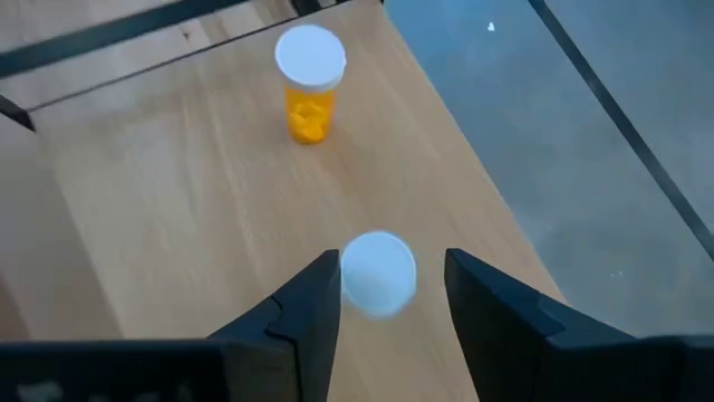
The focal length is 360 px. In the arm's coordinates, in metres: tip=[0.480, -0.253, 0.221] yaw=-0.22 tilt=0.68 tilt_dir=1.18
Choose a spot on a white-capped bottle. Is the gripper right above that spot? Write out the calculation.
White-capped bottle: pixel (379, 274)
Spot straight below the gripper: (392, 268)
Error right in the image ~ -0.005 m
Error up in the image ~ -0.002 m
Image right, in the arm's axes = (cos(yaw), sin(yaw)) = (cos(-0.22), sin(-0.22)) = (0.976, -0.218)
Image up, in the arm's axes = (-sin(yaw), cos(yaw)) = (0.218, 0.976)
Move = error right * image right + error up * image up = -0.005 * (0.976, -0.218) + (-0.002) * (0.218, 0.976) = (-0.005, -0.001) m
New position = tip + move = (0.480, -0.253) + (-0.005, -0.001) = (0.475, -0.254) m
Length of the move = sqrt((-0.005)**2 + (-0.001)**2) = 0.005 m
Lined up (within 0.02 m)? 0.005 < 0.02, so yes
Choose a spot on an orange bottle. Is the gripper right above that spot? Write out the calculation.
Orange bottle: pixel (309, 97)
Spot straight below the gripper: (392, 268)
Error right in the image ~ -0.031 m
Error up in the image ~ 0.071 m
Image right, in the arm's axes = (cos(yaw), sin(yaw)) = (cos(-0.22), sin(-0.22)) = (0.976, -0.218)
Image up, in the arm's axes = (-sin(yaw), cos(yaw)) = (0.218, 0.976)
Move = error right * image right + error up * image up = -0.031 * (0.976, -0.218) + 0.071 * (0.218, 0.976) = (-0.015, 0.076) m
New position = tip + move = (0.480, -0.253) + (-0.015, 0.076) = (0.465, -0.177) m
Length of the move = sqrt((-0.015)**2 + 0.076**2) = 0.077 m
Lined up (within 0.02 m)? 0.077 >= 0.02, so no
